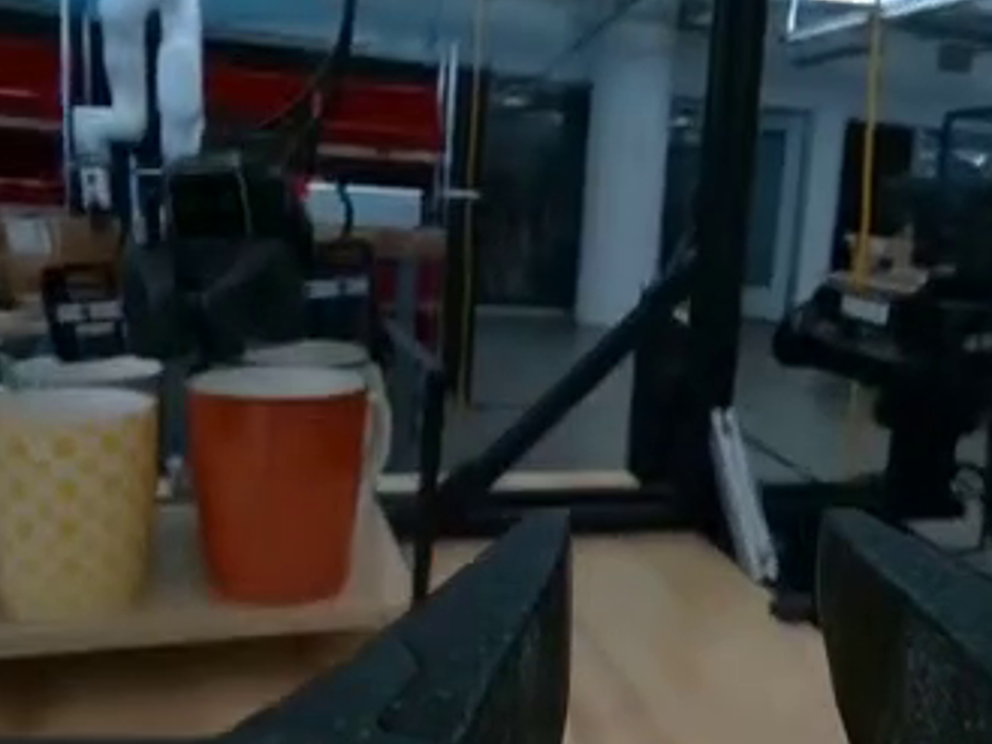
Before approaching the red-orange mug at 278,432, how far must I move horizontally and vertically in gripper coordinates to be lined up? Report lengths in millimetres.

Shift 188 mm to the left and 133 mm down.

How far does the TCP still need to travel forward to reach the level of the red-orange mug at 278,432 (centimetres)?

The red-orange mug at 278,432 is 36.3 cm ahead.

